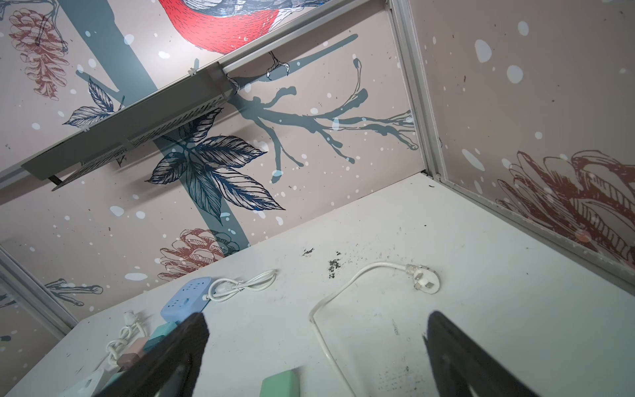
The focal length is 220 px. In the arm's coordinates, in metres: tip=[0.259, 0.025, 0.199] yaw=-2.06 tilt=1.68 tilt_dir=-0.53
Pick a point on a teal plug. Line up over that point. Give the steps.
Teal plug: pixel (281, 385)
Going straight down, the gripper lands: below the image
Offset right in the image ≈ -0.110 m
Offset up in the image ≈ 0.096 m
Image right, in the arm's axes = (cos(yaw), sin(yaw)) = (cos(-2.06), sin(-2.06)) = (-0.470, -0.883)
Image up, in the arm's axes = (-sin(yaw), cos(yaw)) = (0.883, -0.470)
Move = offset right × image right + offset up × image up = -0.110 × (-0.470, -0.883) + 0.096 × (0.883, -0.470) = (0.136, 0.052) m
New position = tip + move = (0.259, 0.025) + (0.136, 0.052) = (0.395, 0.077) m
Length of the move = √(0.136² + 0.052²) = 0.146 m
Lined up before the move (within 0.02 m)? 0.146 ≥ 0.02, so no
